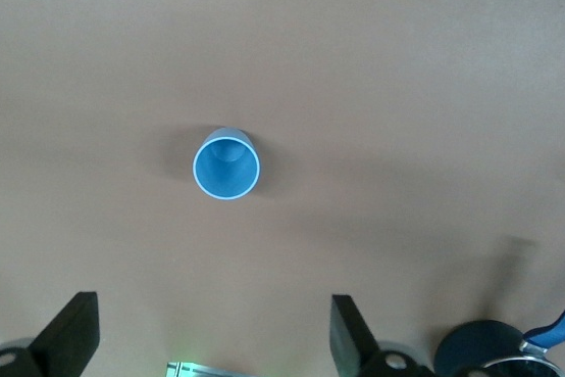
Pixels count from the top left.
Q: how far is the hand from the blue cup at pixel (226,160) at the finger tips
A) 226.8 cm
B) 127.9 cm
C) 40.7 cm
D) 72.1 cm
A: C)
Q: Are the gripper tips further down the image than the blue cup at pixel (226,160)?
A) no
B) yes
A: B)
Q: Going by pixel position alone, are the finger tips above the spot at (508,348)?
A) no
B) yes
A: B)
